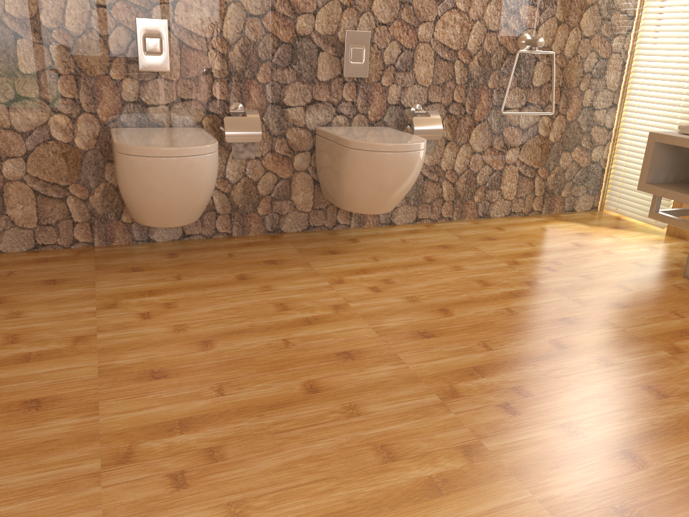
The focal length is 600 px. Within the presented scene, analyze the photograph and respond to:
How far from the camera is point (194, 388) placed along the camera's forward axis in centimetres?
157

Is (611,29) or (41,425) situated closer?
(41,425)

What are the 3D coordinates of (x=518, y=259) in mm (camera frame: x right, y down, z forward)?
(782, 5, 2681)

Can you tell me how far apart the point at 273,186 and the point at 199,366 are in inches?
49.6

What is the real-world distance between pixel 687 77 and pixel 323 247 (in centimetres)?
206

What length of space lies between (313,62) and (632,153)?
6.33ft

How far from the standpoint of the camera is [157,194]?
213 centimetres

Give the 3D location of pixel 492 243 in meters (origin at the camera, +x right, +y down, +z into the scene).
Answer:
(0.72, -0.07, 2.89)

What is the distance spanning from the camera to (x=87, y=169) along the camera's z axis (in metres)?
2.44

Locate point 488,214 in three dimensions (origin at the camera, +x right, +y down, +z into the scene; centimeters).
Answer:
(79, -24, 328)

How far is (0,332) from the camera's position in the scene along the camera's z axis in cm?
181

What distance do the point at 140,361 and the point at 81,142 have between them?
115cm

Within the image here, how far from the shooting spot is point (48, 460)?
1.28m

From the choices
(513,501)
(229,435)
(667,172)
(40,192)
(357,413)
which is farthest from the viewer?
(667,172)

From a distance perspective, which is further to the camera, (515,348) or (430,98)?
(430,98)

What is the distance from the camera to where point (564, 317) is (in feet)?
6.92

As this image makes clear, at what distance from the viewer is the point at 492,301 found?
221cm

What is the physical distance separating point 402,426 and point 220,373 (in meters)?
0.53

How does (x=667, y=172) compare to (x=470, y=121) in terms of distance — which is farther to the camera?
(x=470, y=121)

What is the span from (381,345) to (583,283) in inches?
41.6

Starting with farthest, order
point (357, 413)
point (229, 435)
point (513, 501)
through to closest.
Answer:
point (357, 413), point (229, 435), point (513, 501)

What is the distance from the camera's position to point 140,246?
2609 millimetres

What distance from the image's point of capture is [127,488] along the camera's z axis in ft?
3.98
